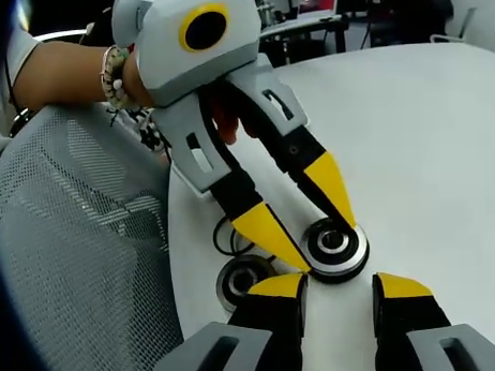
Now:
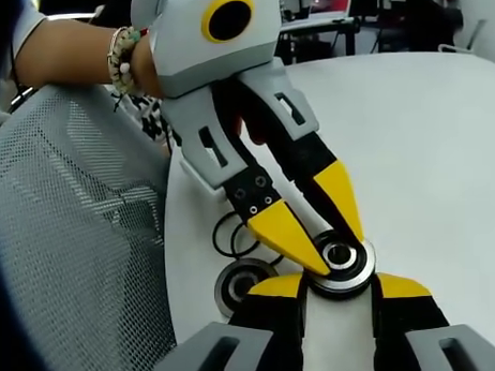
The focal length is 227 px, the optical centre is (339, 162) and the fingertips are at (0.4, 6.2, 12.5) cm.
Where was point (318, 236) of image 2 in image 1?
[313, 224]
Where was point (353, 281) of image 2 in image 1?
[346, 264]
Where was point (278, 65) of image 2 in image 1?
[262, 63]
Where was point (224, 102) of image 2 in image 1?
[210, 107]
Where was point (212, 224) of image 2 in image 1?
[213, 225]
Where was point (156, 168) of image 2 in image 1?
[157, 178]
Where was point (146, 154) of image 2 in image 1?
[146, 165]
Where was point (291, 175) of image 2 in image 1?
[285, 167]
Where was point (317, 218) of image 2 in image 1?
[311, 207]
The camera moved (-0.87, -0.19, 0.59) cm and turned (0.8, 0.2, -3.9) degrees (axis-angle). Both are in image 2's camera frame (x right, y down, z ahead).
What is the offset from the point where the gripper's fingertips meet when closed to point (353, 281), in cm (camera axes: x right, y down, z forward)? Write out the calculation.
Same point in image 1: (346, 264)
Lens distortion: too large to triangulate
Depth by eye: about 11.1 cm
Right of the camera: about 0.8 cm
Down from the camera: about 6.4 cm
From the fingertips = (right, down, depth) - fingertips = (0.8, 6.4, 11.1) - (0.4, 6.2, 12.5) = (0.4, 0.2, -1.4) cm
Between the fingers? yes
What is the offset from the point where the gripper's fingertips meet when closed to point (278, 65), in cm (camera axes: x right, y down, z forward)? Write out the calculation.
Same point in image 1: (262, 63)
Lens distortion: too large to triangulate
Depth by eye: about 13.8 cm
Right of the camera: about -4.1 cm
Down from the camera: about -6.4 cm
From the fingertips = (right, down, depth) - fingertips = (-4.1, -6.4, 13.8) - (0.4, 6.2, 12.5) = (-4.5, -12.6, 1.3) cm
Between the fingers? no
